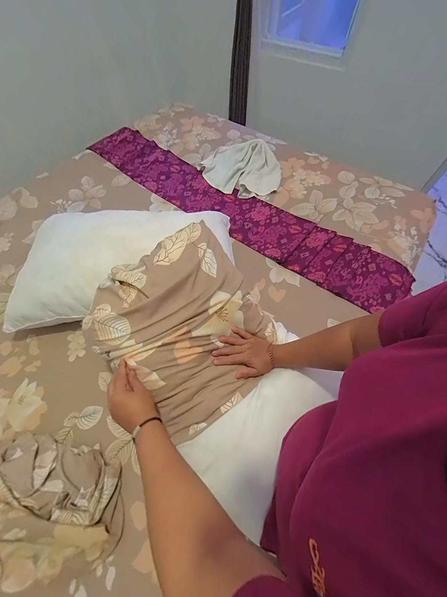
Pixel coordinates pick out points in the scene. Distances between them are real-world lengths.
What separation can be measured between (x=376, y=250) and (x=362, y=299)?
235 millimetres

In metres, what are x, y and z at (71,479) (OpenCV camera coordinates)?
(-0.324, 0.385, 0.490)

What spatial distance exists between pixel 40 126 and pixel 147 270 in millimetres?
1839

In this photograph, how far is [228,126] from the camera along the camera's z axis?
1.283 m

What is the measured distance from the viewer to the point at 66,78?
4.638 feet

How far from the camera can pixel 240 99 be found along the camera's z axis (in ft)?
5.590

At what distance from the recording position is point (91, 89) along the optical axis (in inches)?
56.42

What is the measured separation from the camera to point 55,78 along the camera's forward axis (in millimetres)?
1418

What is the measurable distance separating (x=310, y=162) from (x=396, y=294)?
2.440ft

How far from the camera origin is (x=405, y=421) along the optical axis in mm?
191

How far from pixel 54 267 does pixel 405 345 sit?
774 mm

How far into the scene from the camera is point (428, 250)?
5.266 feet

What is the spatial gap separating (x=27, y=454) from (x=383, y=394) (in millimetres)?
703

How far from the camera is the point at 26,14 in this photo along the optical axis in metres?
1.238

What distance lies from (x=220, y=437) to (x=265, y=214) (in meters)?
0.835

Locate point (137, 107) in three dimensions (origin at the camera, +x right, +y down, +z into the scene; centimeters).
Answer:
(-55.4, -122.2, 147.4)

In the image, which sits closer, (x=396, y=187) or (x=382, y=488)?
(x=382, y=488)

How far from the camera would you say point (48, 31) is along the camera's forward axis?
128.0 cm

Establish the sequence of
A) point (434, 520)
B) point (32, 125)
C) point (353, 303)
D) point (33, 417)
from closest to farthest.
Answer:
1. point (434, 520)
2. point (33, 417)
3. point (353, 303)
4. point (32, 125)

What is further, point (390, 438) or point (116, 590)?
point (116, 590)

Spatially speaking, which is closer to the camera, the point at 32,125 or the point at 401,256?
the point at 401,256

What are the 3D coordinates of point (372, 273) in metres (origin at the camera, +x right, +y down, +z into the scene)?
(0.515, -0.087, 0.797)

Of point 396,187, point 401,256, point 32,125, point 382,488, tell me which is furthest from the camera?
point 32,125
